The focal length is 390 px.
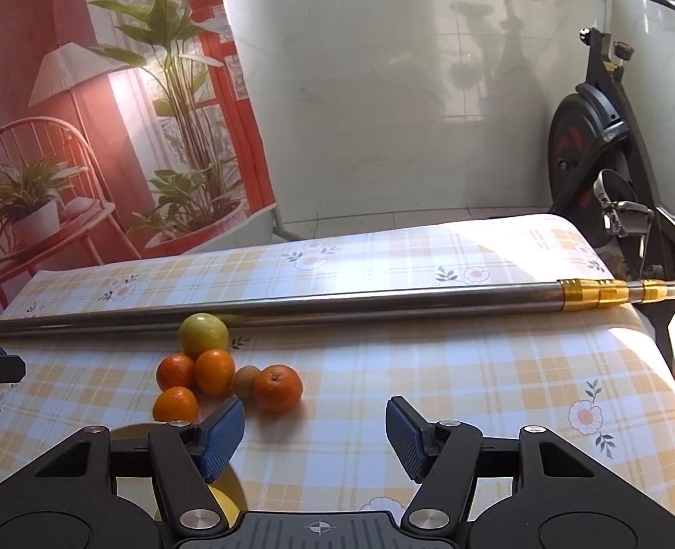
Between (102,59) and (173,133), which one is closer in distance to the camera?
(102,59)

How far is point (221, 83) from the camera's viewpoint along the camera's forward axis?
99.3 centimetres

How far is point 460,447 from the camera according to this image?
0.079 metres

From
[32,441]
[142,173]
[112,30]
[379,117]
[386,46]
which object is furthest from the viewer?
[379,117]

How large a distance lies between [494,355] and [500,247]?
16.4cm

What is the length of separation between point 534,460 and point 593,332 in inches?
11.38

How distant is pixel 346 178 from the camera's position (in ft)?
4.618

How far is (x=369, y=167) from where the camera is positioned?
137.7cm

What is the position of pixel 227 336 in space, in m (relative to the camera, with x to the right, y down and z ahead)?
(-0.099, 0.055, 0.338)

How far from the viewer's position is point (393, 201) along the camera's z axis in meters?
1.452

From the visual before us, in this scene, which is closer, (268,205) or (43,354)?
(43,354)

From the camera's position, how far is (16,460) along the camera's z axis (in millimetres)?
261

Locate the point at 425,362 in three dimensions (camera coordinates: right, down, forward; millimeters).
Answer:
(71, 70, 303)

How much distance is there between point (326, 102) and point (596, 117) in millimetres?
853

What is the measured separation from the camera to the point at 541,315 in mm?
317

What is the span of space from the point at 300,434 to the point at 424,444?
0.660 feet

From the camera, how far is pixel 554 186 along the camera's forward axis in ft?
3.657
